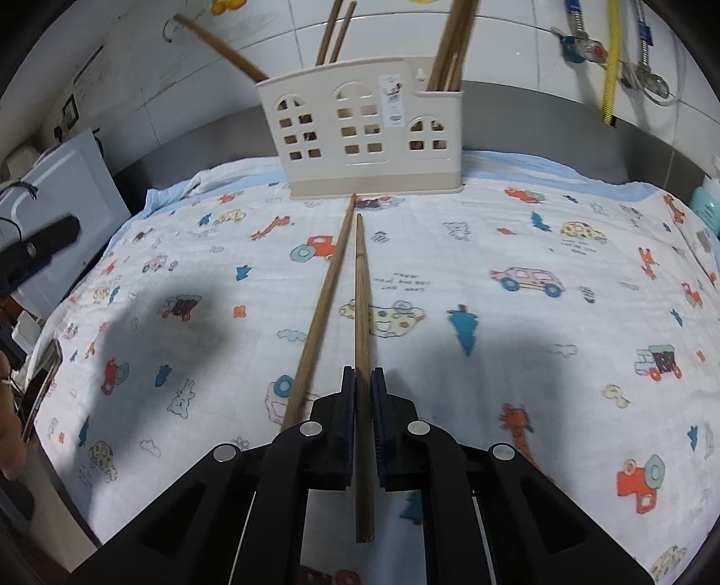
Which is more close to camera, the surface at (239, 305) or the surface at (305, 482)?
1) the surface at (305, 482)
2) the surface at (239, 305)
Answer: 1
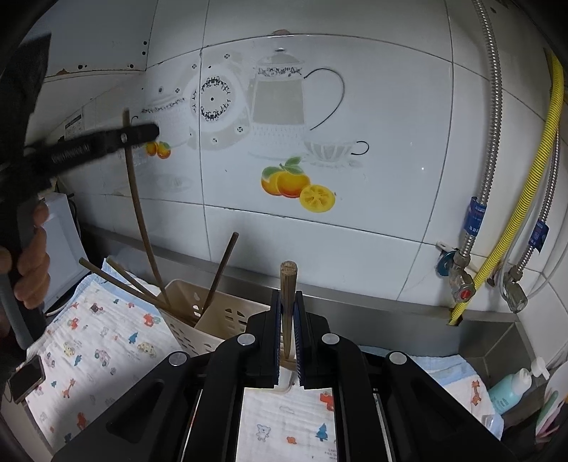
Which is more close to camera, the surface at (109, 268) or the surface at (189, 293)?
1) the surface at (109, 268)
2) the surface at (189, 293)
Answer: 2
